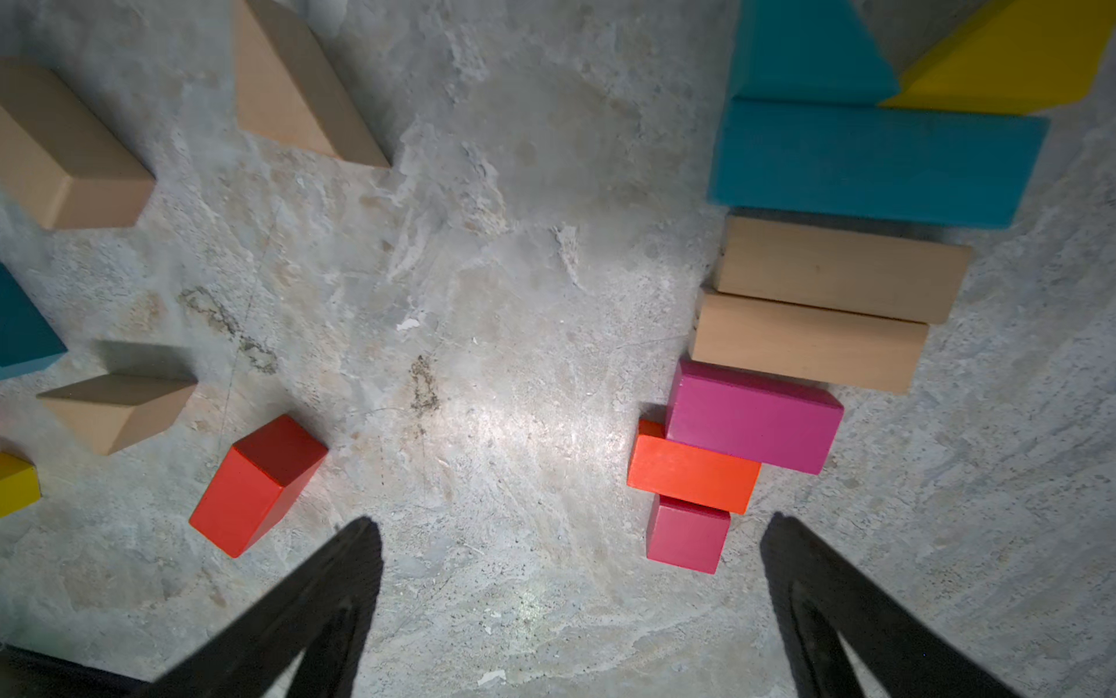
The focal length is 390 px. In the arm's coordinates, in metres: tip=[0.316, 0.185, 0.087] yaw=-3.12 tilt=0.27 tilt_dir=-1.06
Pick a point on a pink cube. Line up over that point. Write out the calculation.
Pink cube: pixel (687, 536)
Where the gripper would land: (594, 421)
Gap right in the image ~ 0.041 m
Gap up in the image ~ -0.042 m
Image right, in the arm's axes = (cos(yaw), sin(yaw)) = (cos(-3.12), sin(-3.12)) = (-1.000, -0.022)
Image up, in the arm's axes = (-sin(yaw), cos(yaw)) = (0.022, -1.000)
Move = gap right * image right + gap up * image up = 0.041 * (-1.000, -0.022) + (-0.042) * (0.022, -1.000) = (-0.042, 0.041) m
New position = tip + move = (0.316, 0.185) + (-0.042, 0.041) = (0.274, 0.226) m
Length of the move = sqrt((-0.042)**2 + 0.041**2) = 0.059 m
Already lined up (within 0.02 m)? 0.059 >= 0.02, so no
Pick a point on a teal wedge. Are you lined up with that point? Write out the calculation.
Teal wedge: pixel (802, 54)
Where the gripper would land: (594, 421)
Gap right in the image ~ 0.059 m
Gap up in the image ~ 0.121 m
Image right, in the arm's axes = (cos(yaw), sin(yaw)) = (cos(-3.12), sin(-3.12)) = (-1.000, -0.022)
Image up, in the arm's axes = (-sin(yaw), cos(yaw)) = (0.022, -1.000)
Move = gap right * image right + gap up * image up = 0.059 * (-1.000, -0.022) + 0.121 * (0.022, -1.000) = (-0.056, -0.122) m
New position = tip + move = (0.316, 0.185) + (-0.056, -0.122) = (0.260, 0.063) m
Length of the move = sqrt((-0.056)**2 + (-0.122)**2) = 0.134 m
Lined up (within 0.02 m)? 0.134 >= 0.02, so no
